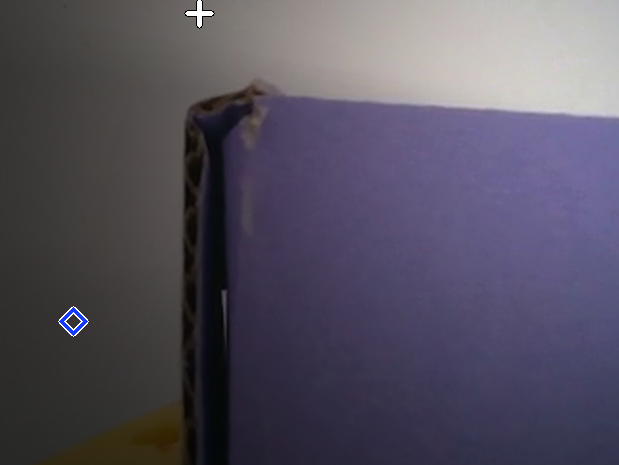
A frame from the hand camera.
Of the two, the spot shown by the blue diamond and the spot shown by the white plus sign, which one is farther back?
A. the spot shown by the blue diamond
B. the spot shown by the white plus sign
B
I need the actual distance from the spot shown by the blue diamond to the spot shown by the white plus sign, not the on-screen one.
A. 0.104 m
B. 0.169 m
B
